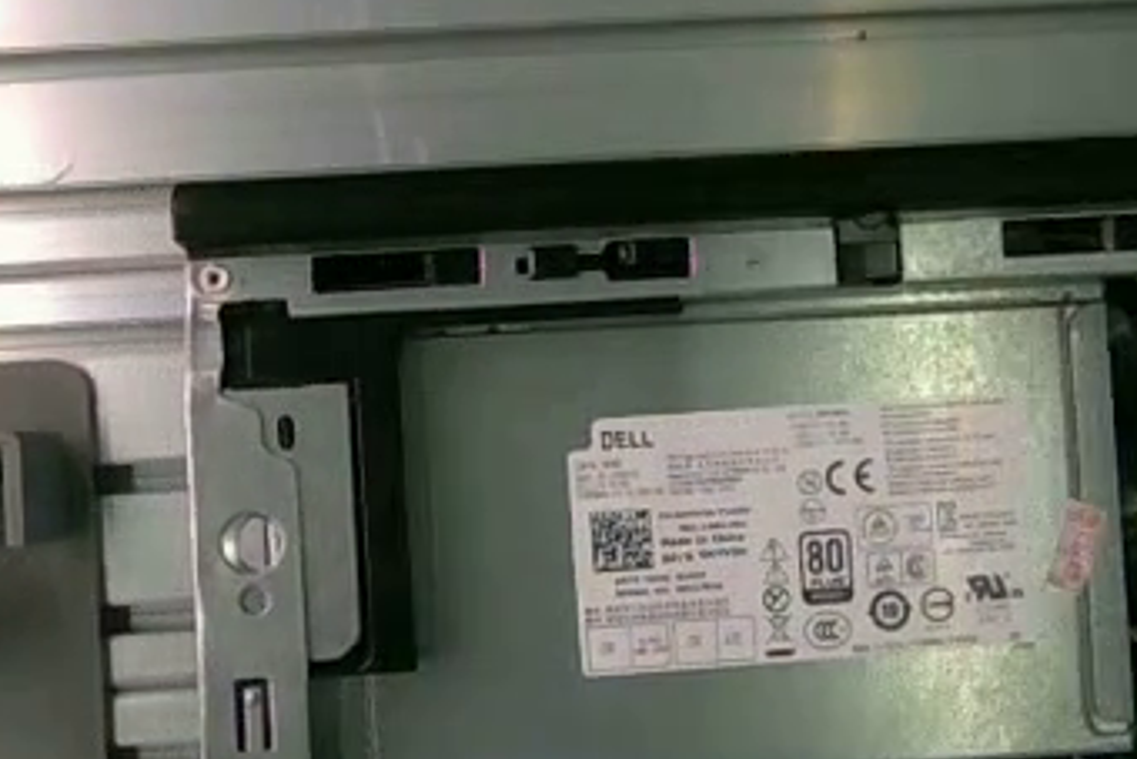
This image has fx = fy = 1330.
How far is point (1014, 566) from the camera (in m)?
0.221
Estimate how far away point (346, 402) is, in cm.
20.8
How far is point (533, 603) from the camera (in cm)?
21.9
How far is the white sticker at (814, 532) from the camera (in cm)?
22.5
